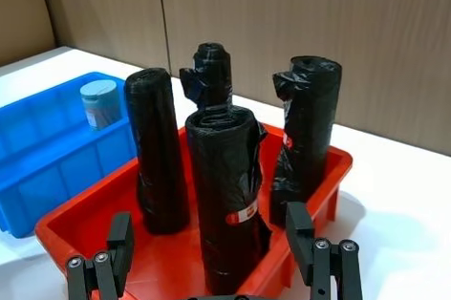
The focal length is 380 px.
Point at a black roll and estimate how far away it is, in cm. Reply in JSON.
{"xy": [148, 93], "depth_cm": 31.1}
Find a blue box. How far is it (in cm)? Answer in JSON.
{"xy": [32, 153], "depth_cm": 52.5}
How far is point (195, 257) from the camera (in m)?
0.35
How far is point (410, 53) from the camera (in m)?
0.45
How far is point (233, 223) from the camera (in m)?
0.27
